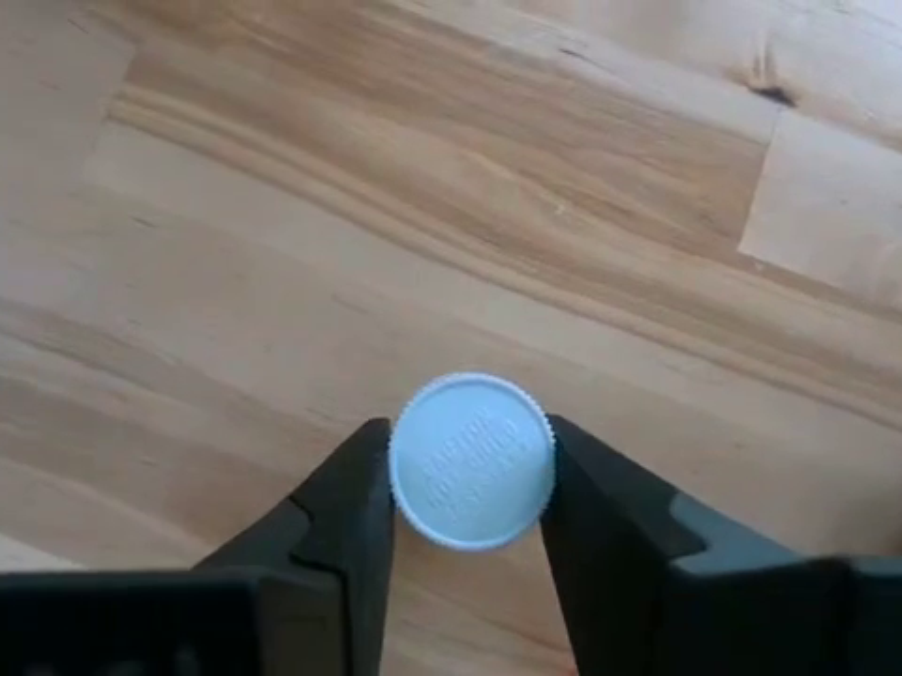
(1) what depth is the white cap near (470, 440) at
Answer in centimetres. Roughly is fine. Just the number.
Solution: 9
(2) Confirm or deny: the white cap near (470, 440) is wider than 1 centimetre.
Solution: Yes.
